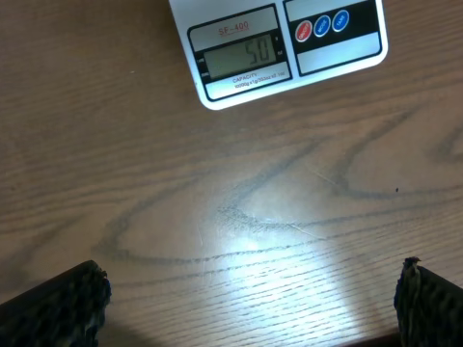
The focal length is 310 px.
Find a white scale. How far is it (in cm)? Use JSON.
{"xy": [268, 46], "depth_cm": 23.4}
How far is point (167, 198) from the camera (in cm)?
26.8
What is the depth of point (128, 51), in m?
0.25
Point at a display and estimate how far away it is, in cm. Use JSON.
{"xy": [236, 58], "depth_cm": 23.5}
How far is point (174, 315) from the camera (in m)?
0.29
